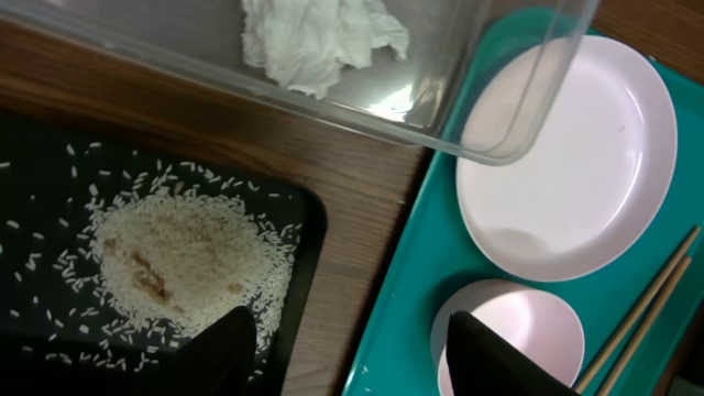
Q1. Which side of the image would the white napkin seen at (306, 36) move toward on its way to the black tray seen at (37, 183), the left or the right?
1: left
2: right
A1. 1

Q2. With a forward move of 40 cm, do the fingertips end up beyond where they'd be level with the white napkin seen at (306, 36)?
1: No
2: Yes
A2. 2

Q3. Is 7 cm of forward travel too little to carry the fingertips to the point where they line up with the black tray seen at (37, 183)?
1: No
2: Yes
A3. 2

